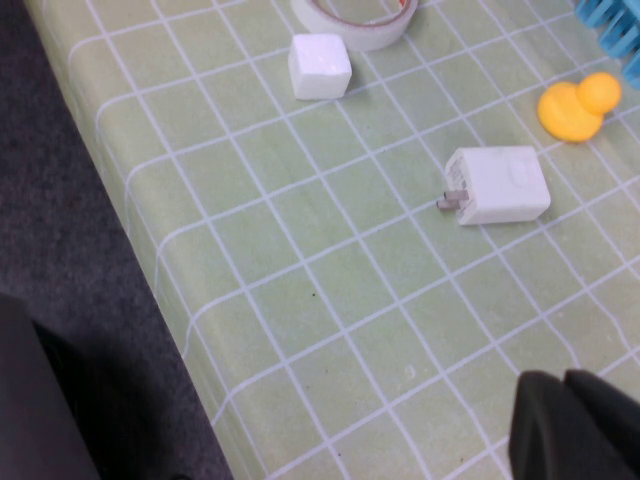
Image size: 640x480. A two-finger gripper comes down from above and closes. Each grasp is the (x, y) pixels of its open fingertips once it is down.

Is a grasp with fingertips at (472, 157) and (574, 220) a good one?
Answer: No

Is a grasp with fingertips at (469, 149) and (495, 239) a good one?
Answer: Yes

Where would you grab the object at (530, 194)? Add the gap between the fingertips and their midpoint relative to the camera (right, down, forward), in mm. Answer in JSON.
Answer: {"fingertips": [[479, 140], [500, 249]], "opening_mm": 79, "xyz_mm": [114, -35, 391]}

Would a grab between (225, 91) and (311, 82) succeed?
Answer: No

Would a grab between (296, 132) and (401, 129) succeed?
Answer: No

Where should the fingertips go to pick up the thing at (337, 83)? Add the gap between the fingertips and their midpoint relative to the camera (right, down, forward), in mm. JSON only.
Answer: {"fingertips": [[274, 76], [356, 71]], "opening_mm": 57, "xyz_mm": [3, -115, 400]}

